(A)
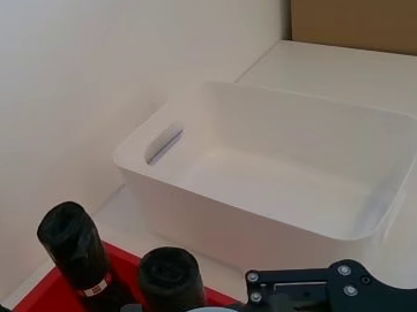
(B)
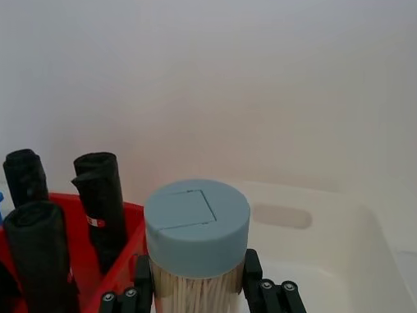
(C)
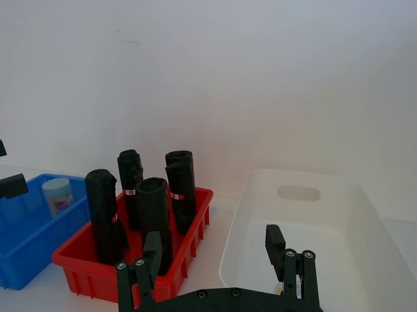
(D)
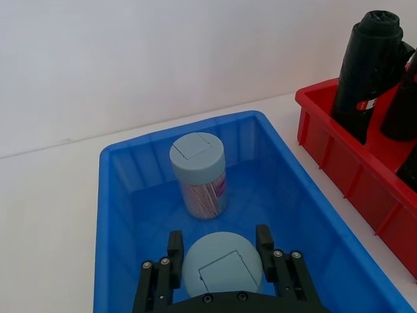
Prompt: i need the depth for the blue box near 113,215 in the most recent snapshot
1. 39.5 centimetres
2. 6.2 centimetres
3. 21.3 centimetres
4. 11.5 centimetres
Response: 3

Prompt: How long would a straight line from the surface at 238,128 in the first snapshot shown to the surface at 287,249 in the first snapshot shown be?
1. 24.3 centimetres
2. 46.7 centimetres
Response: 1

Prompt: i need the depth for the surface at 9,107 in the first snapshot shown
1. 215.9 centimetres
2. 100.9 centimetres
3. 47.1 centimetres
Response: 3

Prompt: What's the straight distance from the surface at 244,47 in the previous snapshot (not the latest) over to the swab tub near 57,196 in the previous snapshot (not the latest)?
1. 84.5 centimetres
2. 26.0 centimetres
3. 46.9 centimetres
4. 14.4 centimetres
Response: 3

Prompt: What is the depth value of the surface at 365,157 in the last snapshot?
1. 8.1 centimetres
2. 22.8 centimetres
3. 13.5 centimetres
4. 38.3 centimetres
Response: 2

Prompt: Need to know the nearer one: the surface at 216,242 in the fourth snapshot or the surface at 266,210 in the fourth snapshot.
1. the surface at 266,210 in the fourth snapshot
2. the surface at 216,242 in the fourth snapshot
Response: 2

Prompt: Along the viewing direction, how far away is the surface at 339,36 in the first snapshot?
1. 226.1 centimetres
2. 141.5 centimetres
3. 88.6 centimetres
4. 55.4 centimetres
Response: 3

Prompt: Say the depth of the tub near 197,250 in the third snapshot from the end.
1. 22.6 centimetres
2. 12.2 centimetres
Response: 2

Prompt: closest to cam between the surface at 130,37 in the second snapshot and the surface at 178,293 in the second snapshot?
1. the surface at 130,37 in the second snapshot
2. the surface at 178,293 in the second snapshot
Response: 2

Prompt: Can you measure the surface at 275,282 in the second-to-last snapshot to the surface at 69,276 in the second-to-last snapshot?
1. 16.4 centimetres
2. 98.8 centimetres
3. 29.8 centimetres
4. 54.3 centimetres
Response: 3

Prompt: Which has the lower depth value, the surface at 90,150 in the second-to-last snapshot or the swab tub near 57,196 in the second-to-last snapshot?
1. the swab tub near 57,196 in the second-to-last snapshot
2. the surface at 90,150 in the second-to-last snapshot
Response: 1

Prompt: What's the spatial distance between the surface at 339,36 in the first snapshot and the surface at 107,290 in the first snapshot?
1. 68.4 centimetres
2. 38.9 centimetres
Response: 1

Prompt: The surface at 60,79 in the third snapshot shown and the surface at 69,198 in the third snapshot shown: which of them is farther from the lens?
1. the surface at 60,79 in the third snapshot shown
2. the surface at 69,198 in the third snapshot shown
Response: 1

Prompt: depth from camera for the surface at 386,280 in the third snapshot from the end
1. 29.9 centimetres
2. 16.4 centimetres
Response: 1

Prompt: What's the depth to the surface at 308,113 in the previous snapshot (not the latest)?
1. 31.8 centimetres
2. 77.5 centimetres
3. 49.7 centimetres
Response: 3

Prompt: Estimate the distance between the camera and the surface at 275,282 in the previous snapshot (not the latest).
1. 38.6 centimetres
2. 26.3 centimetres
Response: 1

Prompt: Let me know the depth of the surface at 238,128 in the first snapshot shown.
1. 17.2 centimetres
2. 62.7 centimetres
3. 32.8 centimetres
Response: 2

